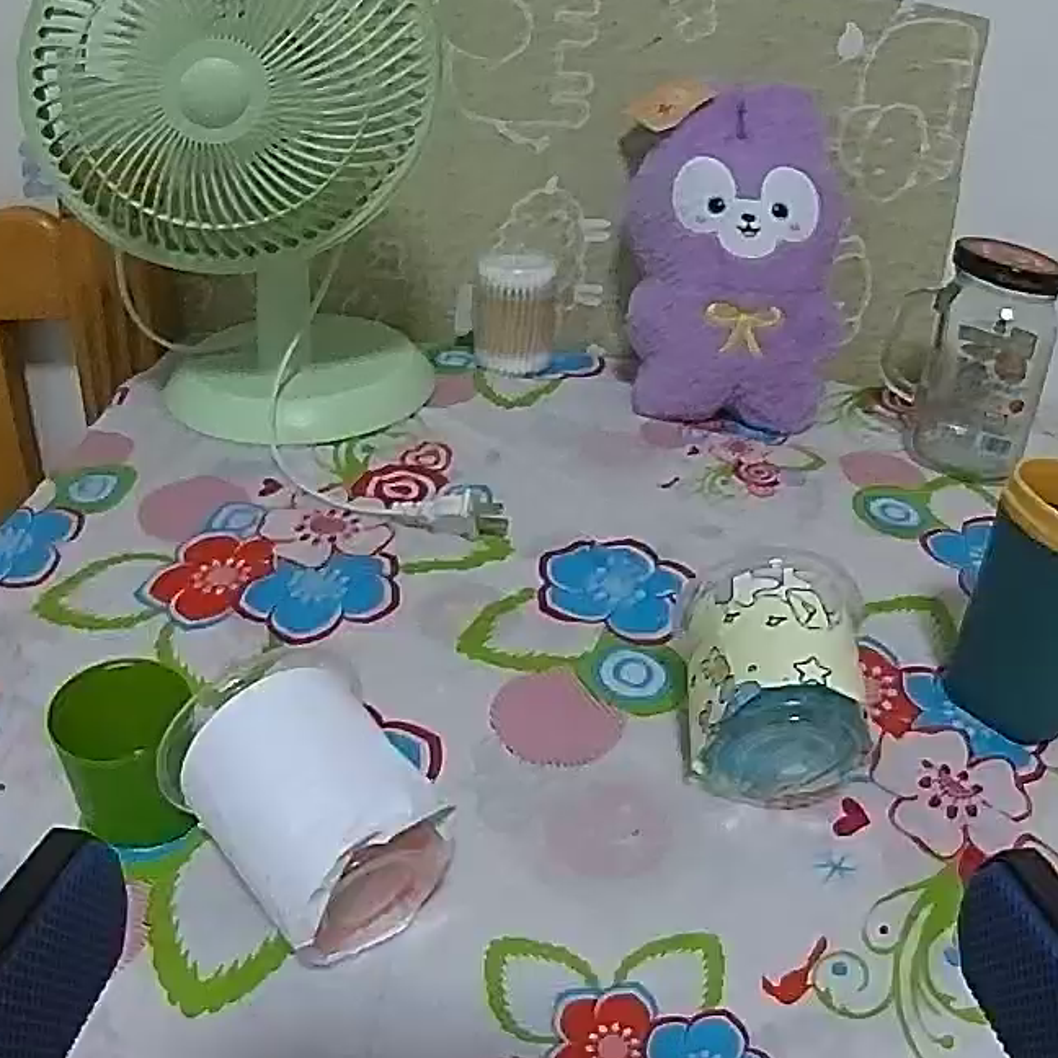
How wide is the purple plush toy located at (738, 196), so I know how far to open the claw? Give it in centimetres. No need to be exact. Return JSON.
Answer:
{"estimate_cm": 12}
